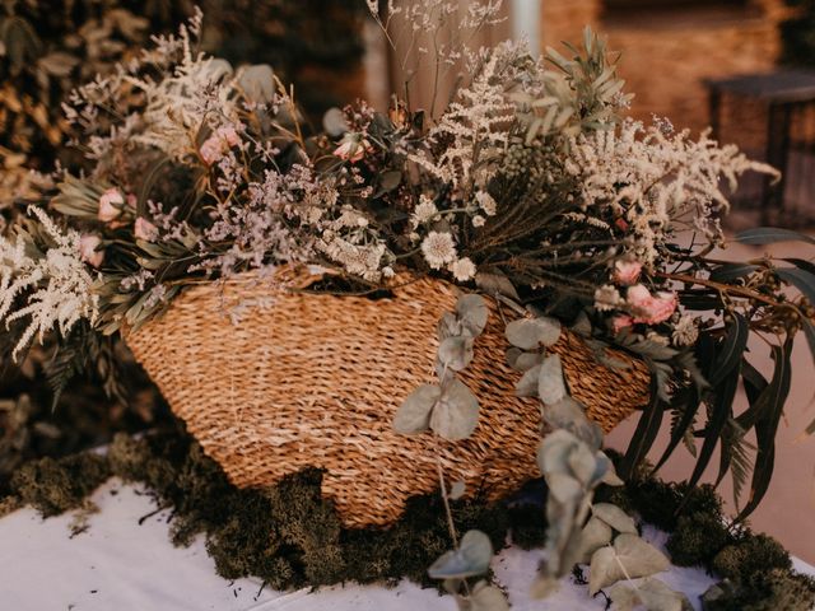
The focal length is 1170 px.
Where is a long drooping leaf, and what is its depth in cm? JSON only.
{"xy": [768, 425], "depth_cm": 93.2}
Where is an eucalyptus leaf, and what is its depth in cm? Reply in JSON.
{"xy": [624, 561], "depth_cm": 88.4}
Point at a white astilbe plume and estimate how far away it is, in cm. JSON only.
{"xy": [656, 181], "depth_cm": 92.5}
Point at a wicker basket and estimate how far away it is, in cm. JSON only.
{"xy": [352, 390], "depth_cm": 98.9}
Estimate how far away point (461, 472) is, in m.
1.003
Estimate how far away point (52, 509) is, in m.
1.129
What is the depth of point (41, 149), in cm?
142.0
